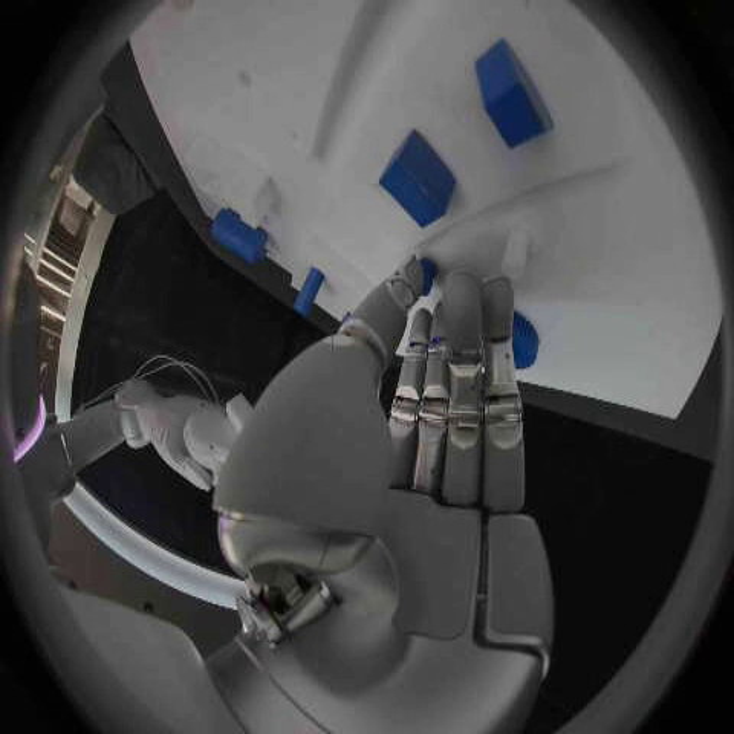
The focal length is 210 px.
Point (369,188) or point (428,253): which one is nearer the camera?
point (369,188)
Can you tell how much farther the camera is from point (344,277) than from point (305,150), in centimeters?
10.7
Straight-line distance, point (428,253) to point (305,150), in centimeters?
8.0
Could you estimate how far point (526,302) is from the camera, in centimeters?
9.6
